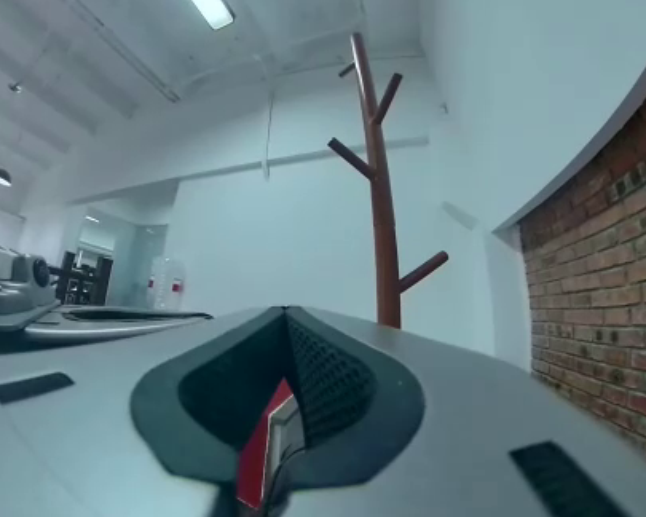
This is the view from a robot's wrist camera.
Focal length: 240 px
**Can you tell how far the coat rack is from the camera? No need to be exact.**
37 centimeters

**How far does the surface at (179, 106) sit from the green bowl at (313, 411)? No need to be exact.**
This image doesn't seem to have a green bowl in it.

